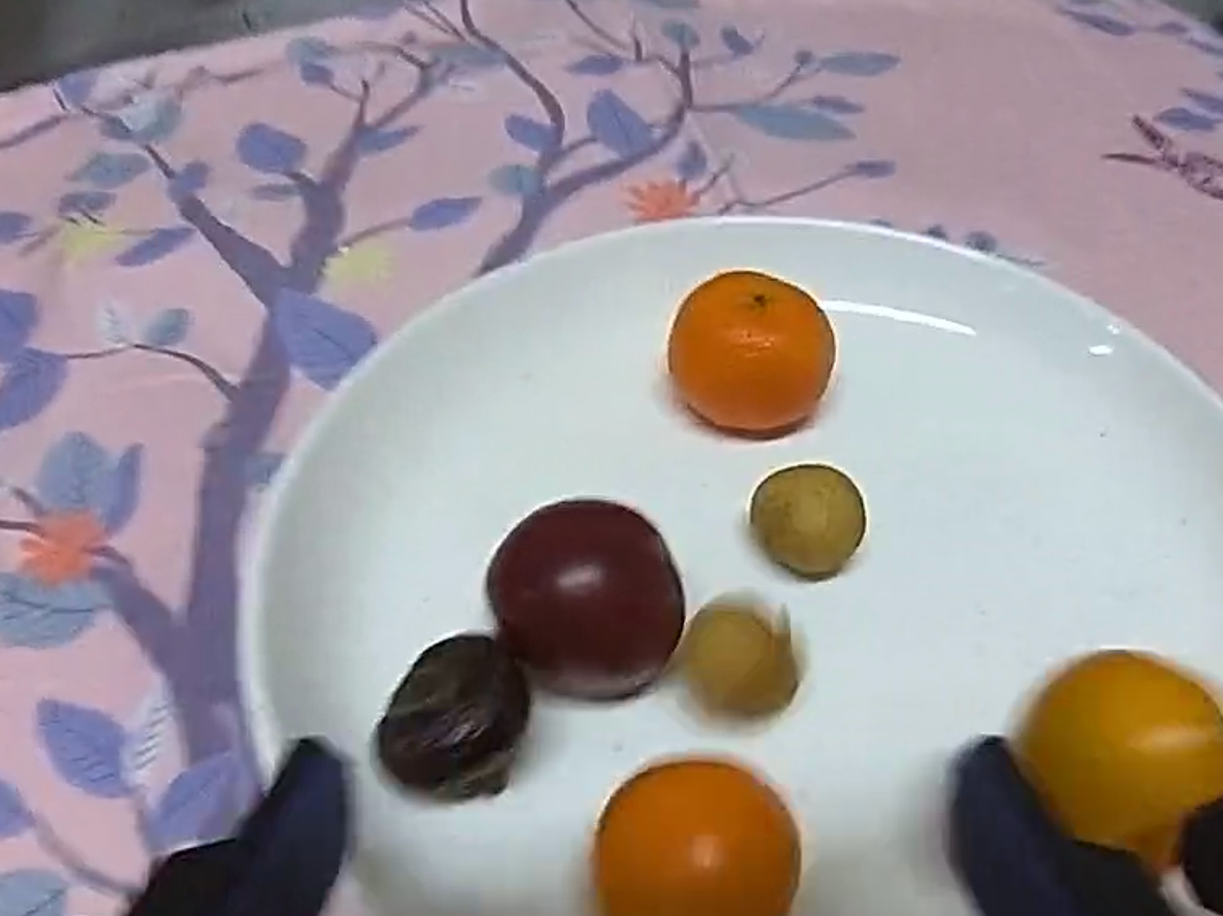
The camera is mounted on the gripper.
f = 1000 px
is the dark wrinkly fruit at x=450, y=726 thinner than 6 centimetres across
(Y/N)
Y

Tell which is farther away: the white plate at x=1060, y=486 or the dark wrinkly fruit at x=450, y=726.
the white plate

